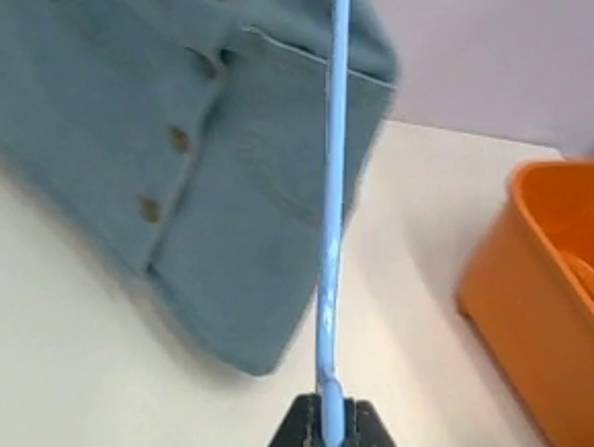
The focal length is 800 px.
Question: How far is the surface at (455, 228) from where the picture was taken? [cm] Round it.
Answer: Seen from the camera, the surface at (455, 228) lies at a depth of 99 cm.

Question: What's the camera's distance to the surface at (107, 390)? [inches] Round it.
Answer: The surface at (107, 390) is at a depth of 26 in.

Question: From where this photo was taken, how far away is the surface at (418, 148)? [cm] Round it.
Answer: From the lens, the surface at (418, 148) is about 109 cm away.

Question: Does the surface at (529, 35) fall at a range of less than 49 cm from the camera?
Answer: nope

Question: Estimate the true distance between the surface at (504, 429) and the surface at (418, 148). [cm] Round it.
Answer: distance from the surface at (504, 429) to the surface at (418, 148) is roughly 43 cm

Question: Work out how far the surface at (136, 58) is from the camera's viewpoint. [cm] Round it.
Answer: The surface at (136, 58) is at a depth of 62 cm.

